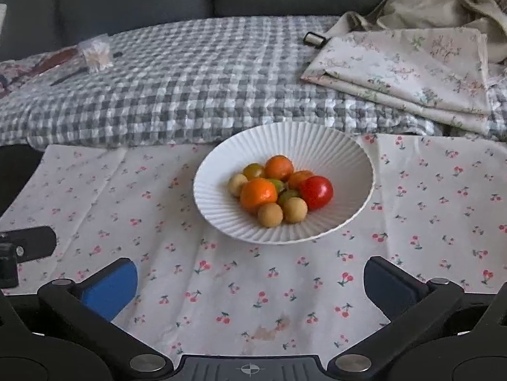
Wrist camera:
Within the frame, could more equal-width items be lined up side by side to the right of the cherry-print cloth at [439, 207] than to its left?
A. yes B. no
B. no
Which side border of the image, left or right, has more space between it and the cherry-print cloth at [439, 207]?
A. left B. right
A. left
